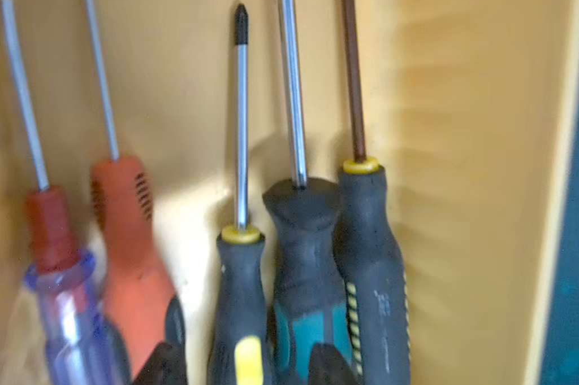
<question>If the black-handled screwdriver at (367, 249) and the orange screwdriver at (141, 305) swapped places, which way would the black-handled screwdriver at (367, 249) have to move across the image, right or left?</question>
<answer>left</answer>
<question>If you scanned the image starting at its right edge, which would you reach last, the orange screwdriver at (141, 305) or the black-handled screwdriver at (367, 249)?</question>
<answer>the orange screwdriver</answer>
